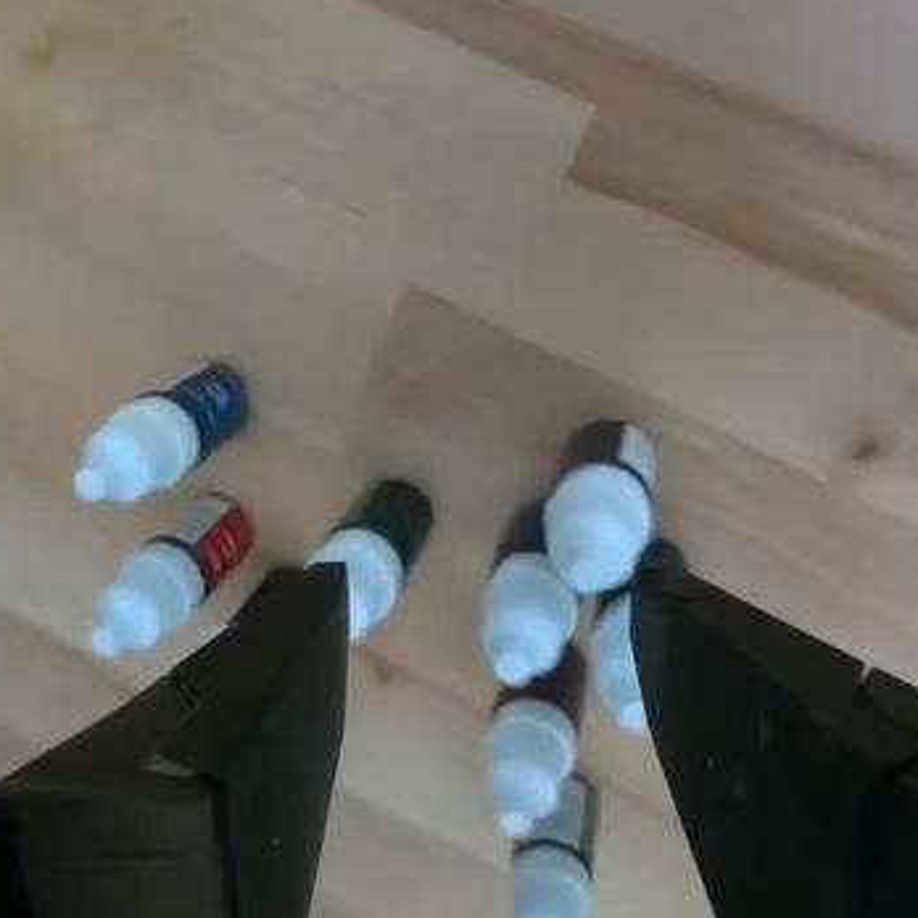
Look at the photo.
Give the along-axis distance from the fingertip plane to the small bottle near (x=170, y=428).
6.0 centimeters.
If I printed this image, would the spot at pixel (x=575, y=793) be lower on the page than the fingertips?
Yes.
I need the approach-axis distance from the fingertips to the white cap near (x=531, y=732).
4.2 centimeters.
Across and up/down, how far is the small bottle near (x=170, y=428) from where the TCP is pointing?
5.9 centimeters left; 0.4 centimeters up.
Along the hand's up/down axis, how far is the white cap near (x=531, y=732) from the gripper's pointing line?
5.2 centimeters down.
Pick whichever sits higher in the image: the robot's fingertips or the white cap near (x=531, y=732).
The robot's fingertips.
